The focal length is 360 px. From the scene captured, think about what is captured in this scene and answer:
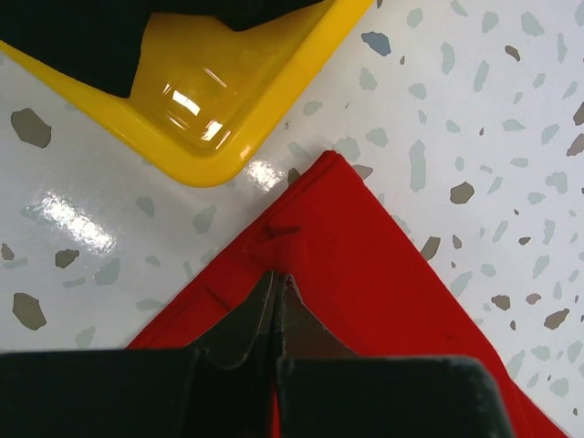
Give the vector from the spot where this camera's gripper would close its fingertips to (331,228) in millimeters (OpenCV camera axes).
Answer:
(28, -20, 64)

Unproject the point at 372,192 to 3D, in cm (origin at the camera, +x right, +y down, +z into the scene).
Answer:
(4.6, -1.8, 21.8)

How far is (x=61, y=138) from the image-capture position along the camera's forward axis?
0.171m

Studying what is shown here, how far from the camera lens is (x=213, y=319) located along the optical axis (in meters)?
0.198

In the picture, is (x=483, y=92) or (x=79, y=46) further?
(x=483, y=92)

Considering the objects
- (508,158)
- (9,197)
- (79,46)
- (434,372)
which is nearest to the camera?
(434,372)

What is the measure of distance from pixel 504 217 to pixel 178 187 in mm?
216

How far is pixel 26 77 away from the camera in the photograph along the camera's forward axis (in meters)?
0.164

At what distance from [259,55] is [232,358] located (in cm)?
16.5

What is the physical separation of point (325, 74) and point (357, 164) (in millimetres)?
54

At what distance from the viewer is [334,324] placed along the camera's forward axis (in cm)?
22.3

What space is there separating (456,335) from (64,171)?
0.858 ft

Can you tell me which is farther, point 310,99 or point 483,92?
point 483,92

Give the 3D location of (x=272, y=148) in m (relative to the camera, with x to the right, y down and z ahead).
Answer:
(-0.014, -0.041, 0.198)

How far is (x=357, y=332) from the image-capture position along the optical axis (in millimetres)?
229

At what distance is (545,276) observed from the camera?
265 mm

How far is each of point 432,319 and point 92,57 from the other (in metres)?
0.237

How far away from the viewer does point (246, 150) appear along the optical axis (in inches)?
5.27

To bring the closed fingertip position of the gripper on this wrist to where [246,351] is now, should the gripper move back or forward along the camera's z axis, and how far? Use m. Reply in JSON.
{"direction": "back", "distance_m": 0.076}

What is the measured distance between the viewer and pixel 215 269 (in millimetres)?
197

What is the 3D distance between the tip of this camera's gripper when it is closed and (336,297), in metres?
0.083

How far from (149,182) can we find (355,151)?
0.383ft

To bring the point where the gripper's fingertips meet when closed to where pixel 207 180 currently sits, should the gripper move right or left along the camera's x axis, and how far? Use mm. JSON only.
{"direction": "left", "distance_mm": 25}

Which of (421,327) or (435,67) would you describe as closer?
(435,67)

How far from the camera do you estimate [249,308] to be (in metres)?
0.102

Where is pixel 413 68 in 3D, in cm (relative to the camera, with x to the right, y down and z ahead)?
(7.0, -9.2, 21.2)

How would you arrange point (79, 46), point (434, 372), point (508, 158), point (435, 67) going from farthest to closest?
point (508, 158), point (435, 67), point (79, 46), point (434, 372)
